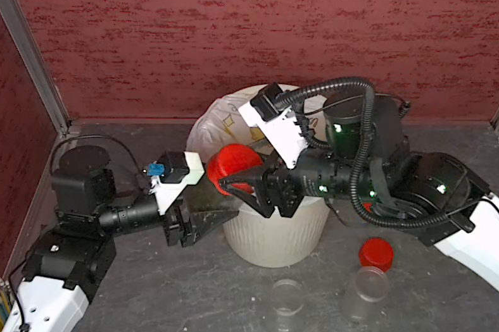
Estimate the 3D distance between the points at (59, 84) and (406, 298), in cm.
97.6
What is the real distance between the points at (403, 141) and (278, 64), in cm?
70.0
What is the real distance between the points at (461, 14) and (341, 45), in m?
0.269
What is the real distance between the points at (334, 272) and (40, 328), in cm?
63.2
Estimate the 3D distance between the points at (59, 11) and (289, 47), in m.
0.522
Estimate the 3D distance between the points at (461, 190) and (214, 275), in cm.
62.7
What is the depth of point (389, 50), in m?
1.084
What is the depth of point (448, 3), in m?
0.996
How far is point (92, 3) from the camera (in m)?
1.001
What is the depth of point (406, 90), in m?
1.184
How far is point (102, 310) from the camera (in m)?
0.909
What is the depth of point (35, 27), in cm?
104.7
